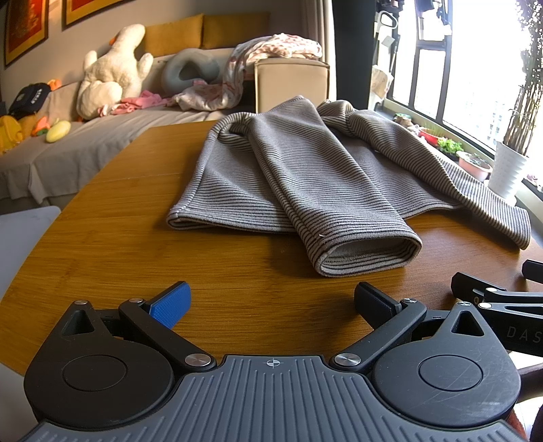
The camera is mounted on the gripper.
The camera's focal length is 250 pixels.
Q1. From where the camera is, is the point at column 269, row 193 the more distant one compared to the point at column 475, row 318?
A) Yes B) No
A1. A

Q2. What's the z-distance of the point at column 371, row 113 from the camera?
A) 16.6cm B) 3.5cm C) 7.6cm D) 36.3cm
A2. D

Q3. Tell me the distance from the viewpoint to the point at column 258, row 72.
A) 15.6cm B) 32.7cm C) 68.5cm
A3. C

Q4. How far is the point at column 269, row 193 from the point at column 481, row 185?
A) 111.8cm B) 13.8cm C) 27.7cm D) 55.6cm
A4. C

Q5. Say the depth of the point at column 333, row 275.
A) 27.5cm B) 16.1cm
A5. B

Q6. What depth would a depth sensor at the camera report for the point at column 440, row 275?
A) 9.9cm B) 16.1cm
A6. B

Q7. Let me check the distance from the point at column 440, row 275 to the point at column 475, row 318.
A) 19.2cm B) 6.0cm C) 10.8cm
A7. C

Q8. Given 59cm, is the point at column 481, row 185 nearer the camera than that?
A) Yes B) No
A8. A

